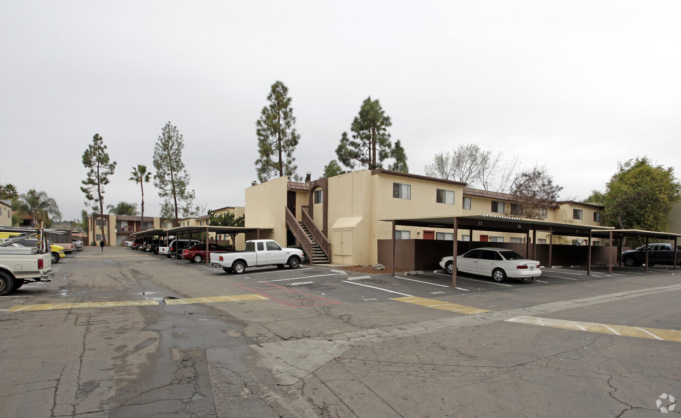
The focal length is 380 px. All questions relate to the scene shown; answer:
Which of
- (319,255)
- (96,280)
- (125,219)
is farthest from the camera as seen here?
(125,219)

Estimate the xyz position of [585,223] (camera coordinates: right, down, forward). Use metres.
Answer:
(25.93, 1.51, 40.44)

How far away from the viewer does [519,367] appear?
597cm

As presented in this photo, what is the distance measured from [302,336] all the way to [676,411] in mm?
5836

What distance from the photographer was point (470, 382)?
531cm

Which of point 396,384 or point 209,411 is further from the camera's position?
point 396,384

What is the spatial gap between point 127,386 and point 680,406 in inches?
266

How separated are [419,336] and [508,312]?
14.7ft

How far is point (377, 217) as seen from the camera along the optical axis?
23766mm

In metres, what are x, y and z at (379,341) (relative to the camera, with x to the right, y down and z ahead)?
(0.78, 2.63, 7.54)

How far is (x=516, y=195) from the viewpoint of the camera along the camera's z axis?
36.6 metres

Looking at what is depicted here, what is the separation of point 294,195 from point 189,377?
26.5m

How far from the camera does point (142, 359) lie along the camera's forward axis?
604 centimetres

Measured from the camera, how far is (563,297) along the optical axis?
46.0 feet

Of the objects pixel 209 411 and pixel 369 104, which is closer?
pixel 209 411

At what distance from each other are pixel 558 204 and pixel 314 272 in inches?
1202

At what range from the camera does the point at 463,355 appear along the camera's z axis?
21.8 ft

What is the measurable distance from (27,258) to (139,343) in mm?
8419

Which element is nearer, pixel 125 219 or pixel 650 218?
pixel 650 218

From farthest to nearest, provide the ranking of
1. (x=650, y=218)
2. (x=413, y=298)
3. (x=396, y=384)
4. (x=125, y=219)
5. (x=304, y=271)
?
(x=125, y=219)
(x=650, y=218)
(x=304, y=271)
(x=413, y=298)
(x=396, y=384)

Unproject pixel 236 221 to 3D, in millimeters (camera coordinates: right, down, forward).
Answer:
(-10565, 1289, 38938)

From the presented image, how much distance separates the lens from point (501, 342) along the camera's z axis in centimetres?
755

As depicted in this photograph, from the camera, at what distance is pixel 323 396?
15.7ft
